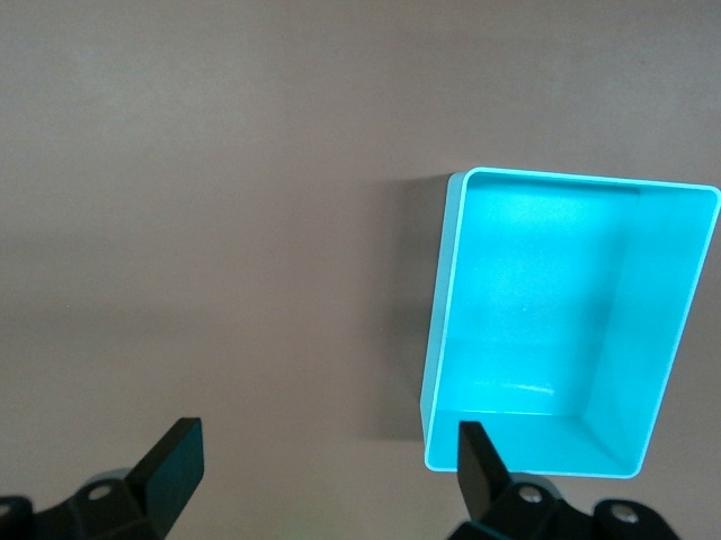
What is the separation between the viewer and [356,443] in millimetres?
573

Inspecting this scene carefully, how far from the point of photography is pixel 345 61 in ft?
1.474

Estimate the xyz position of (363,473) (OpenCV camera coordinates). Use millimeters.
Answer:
(0, 272, 585)

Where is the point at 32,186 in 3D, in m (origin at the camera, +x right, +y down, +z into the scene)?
(-0.363, -0.094, 0.473)

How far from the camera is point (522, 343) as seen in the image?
0.540 metres

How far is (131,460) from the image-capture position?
571 millimetres

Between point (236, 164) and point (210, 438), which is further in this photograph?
point (210, 438)

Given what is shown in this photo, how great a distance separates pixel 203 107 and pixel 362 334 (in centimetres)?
31.0

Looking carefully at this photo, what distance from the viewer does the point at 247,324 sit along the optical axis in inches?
20.61

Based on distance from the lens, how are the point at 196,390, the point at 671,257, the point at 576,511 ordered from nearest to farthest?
the point at 576,511 → the point at 671,257 → the point at 196,390

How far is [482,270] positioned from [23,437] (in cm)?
61.8

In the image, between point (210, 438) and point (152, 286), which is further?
point (210, 438)

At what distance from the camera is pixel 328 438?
0.569 meters

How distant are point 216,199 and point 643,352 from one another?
499mm

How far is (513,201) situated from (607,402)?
27.2 centimetres

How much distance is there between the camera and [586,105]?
0.467 metres

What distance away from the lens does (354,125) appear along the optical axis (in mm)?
466

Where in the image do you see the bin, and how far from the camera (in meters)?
(444, 305), 0.442 meters
